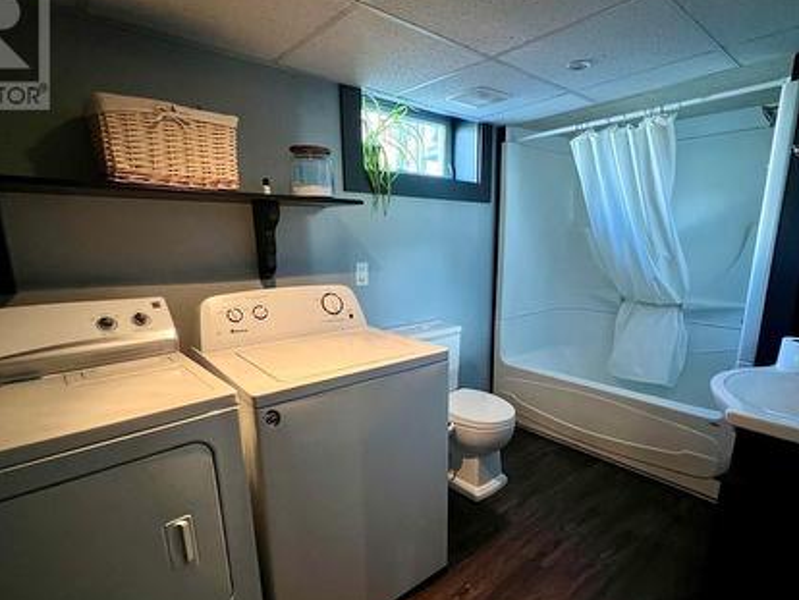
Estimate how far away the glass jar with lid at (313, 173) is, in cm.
170.4
